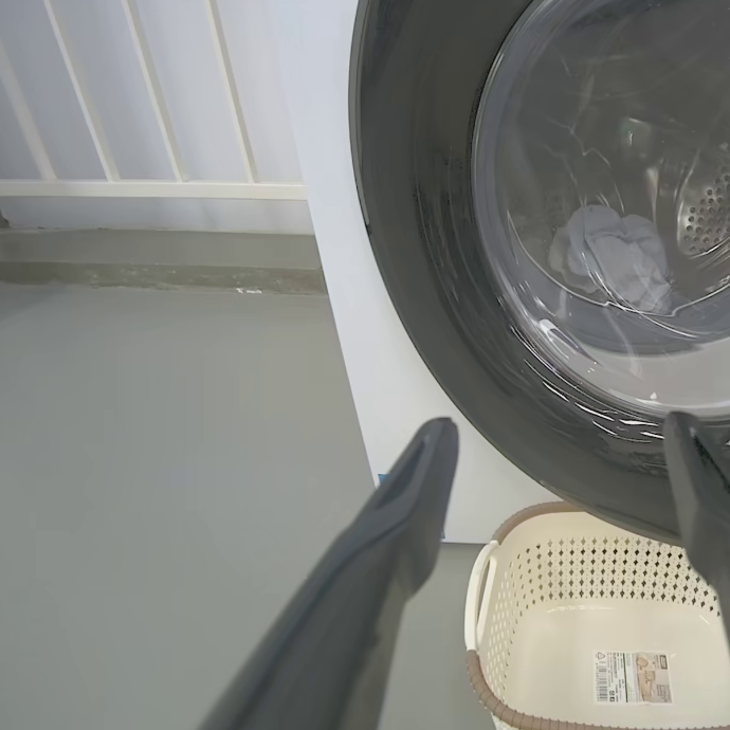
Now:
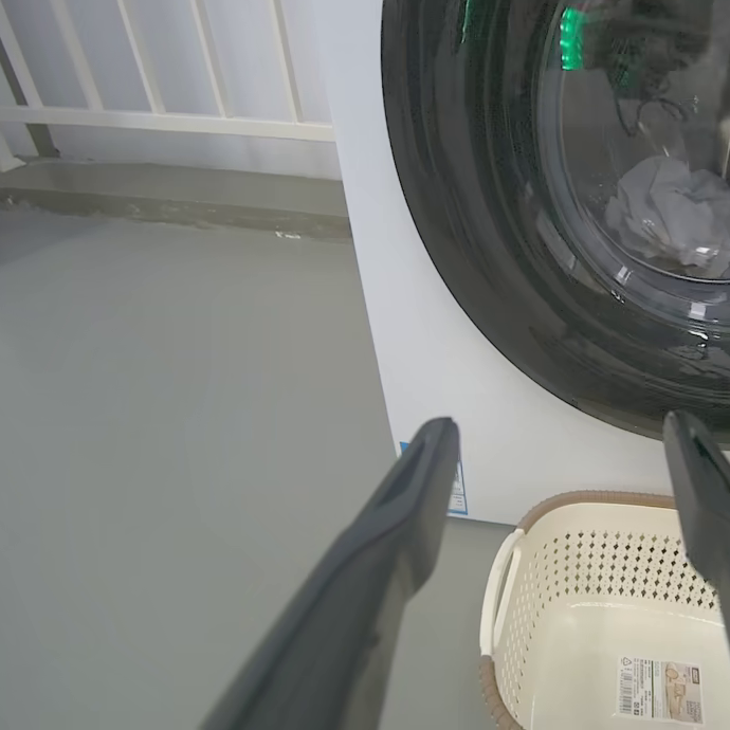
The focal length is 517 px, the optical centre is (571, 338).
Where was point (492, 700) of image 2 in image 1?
[479, 688]
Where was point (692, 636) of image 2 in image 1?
[660, 627]
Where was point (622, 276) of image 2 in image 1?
[564, 312]
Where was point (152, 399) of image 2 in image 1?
[125, 459]
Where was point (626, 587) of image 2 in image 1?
[596, 589]
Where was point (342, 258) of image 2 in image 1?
[304, 309]
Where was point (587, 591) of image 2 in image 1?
[560, 597]
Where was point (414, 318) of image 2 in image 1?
[384, 358]
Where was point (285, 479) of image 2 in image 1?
[265, 523]
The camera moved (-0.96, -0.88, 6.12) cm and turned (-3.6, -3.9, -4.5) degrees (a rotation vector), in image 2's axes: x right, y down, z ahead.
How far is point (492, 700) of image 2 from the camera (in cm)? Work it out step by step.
Same point in image 1: (479, 688)
Lens distortion: small
Without the rotation = (479, 688) rotated by (3.6, 3.9, 4.5) degrees = (493, 633)
Disparity in y = 633 − 700 = -67 px
Pixels from centre = 633 − 338 = 295 px
Depth = (focal length × move down − pixels from centre × move ahead) / disparity = (517 × (-0.88) − 295 × 6.12) / (-67) = (-454.96 − 1805.4) / (-67) = -2260.36 / (-67) = 33.7 cm
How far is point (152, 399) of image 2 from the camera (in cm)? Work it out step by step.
Same point in image 1: (125, 459)
Lens distortion: too large to triangulate
Depth by eye ≈ 72.8 cm
